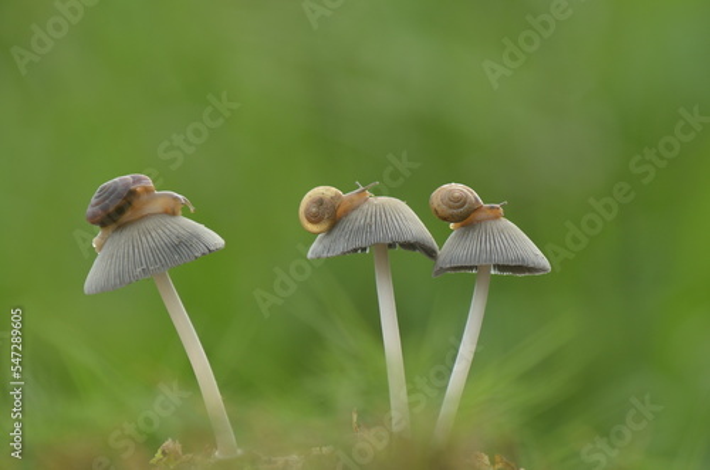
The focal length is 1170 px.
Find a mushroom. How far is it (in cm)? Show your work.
Position in the image: (152, 254)
Endpoints: (118, 178), (237, 453)
Apparent size = sqrt((237 - 118)^2 + (453 - 178)^2) = 300 px
True size ≈ 4.3 cm
Distance from the camera = focal length * true size / apparent size = 1170 * 4.3 / 300 = 16.8 cm
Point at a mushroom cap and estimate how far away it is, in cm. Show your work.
Position in the image: (148, 250)
Endpoints: (84, 283), (209, 229)
Apparent size = sqrt((209 - 84)^2 + (283 - 229)^2) = 136 px
True size ≈ 1.9 cm
Distance from the camera = focal length * true size / apparent size = 1170 * 1.9 / 136 = 16.3 cm
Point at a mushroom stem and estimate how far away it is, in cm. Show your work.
Position in the image: (391, 341)
Endpoints: (379, 243), (403, 435)
Apparent size = sqrt((403 - 379)^2 + (435 - 243)^2) = 193 px
True size ≈ 2.9 cm
Distance from the camera = focal length * true size / apparent size = 1170 * 2.9 / 193 = 17.6 cm
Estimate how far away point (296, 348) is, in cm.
26.5
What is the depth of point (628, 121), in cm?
26.0
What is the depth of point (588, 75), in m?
0.27
